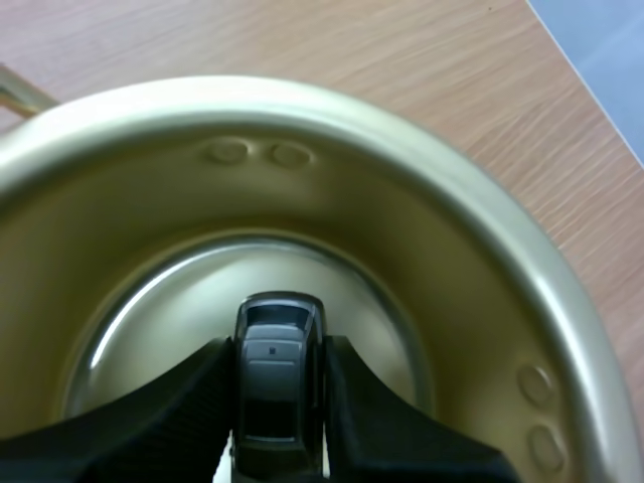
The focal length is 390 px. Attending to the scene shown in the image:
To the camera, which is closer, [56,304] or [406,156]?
[406,156]

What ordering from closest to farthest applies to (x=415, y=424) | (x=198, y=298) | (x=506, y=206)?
1. (x=415, y=424)
2. (x=506, y=206)
3. (x=198, y=298)

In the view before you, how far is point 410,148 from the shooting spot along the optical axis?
0.09 metres

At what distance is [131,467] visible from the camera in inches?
2.23

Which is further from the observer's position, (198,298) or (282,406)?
(198,298)

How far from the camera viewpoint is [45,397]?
0.12 m

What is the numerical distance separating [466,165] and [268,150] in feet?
0.15

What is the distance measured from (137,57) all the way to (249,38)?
47 millimetres

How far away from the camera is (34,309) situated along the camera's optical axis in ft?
0.35

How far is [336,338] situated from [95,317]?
0.273ft

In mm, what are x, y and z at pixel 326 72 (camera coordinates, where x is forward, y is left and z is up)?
(167, -1, 74)

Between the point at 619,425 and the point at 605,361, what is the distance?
0.01 metres

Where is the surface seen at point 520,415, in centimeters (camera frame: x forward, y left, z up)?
(9.4, -4.8, -4.1)

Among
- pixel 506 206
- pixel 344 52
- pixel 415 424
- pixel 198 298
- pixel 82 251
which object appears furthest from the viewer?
pixel 344 52

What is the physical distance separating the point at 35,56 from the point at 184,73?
0.189 feet

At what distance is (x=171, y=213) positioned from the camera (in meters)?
0.12

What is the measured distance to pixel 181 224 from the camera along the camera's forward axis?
0.13 metres

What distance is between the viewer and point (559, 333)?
82mm

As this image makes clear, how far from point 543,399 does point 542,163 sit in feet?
0.40

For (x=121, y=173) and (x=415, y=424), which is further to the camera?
(x=121, y=173)

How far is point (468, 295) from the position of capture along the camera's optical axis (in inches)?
3.88

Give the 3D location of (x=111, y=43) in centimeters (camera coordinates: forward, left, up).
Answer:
(15.9, 8.8, 8.3)

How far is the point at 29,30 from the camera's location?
156mm
